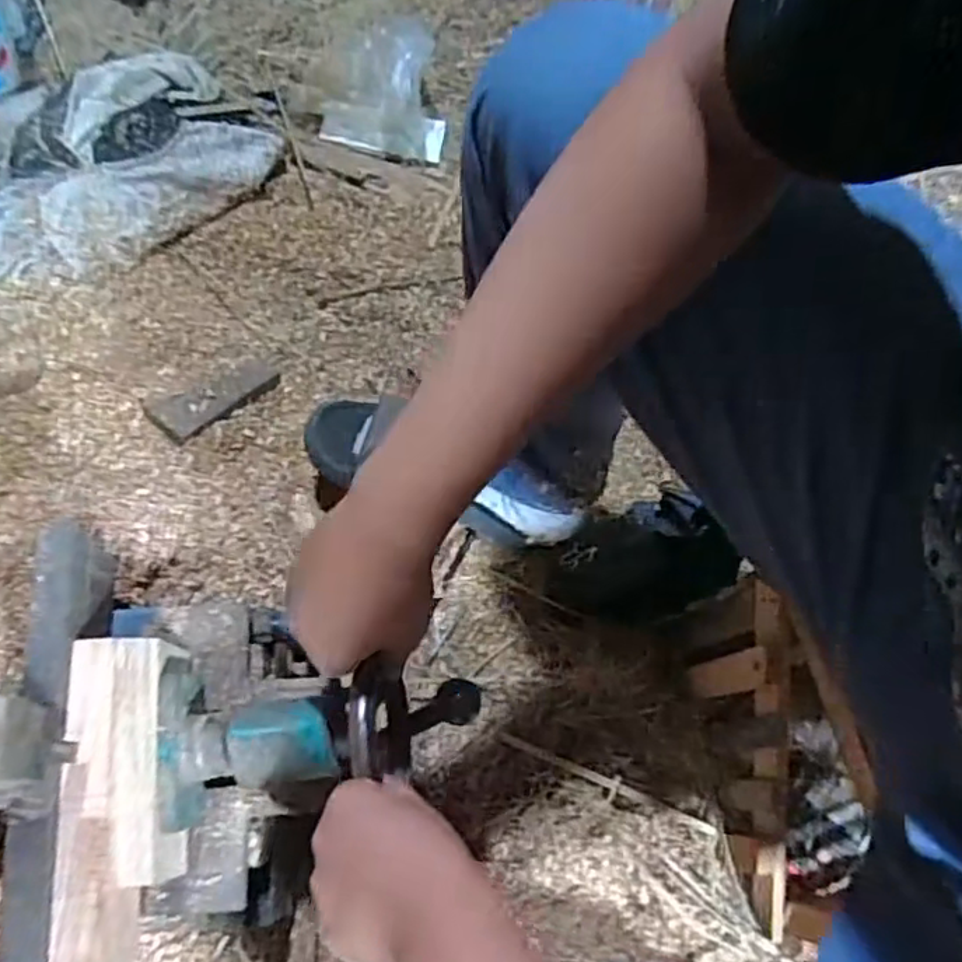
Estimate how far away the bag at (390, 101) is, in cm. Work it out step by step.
Edges: (397, 16), (396, 162)
Actual size ≈ 19.1 cm
Size in the image = √((397 − 396)² + (162 − 16)²) = 146 px
Focal length ≈ 780 px
Distance = focal length × actual size / size in the image = 780 × 19.1 / 146 = 102.0 cm
